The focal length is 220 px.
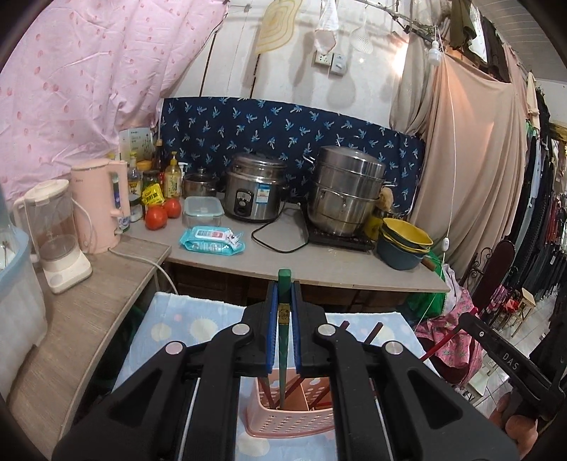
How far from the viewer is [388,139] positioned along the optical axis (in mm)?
1006

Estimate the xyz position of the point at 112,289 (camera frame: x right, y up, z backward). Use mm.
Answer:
(-385, -134, -364)

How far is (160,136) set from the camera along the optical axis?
0.968 m

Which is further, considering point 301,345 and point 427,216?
point 427,216

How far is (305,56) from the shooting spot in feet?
2.965

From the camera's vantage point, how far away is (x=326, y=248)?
2.705 feet

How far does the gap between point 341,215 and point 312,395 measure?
2.086ft

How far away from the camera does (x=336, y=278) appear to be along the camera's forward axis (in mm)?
651

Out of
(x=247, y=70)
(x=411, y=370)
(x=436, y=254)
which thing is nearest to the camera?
(x=411, y=370)

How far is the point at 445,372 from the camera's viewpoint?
0.630 m

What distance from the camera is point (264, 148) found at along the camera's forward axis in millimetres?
1025

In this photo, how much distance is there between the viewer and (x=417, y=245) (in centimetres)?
69.4

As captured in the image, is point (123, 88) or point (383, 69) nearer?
point (123, 88)

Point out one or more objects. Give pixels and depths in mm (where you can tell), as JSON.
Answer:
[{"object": "pink perforated utensil basket", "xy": [290, 421]}, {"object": "steel steamer pot", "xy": [346, 191], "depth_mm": 754}, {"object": "blender", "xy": [52, 233]}, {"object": "green chopstick", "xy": [284, 340]}]

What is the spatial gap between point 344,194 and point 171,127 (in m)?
0.937

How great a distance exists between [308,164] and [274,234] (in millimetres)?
452

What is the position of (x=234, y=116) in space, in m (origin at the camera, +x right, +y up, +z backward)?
(-0.245, 0.556, -0.946)

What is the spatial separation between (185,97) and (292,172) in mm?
702
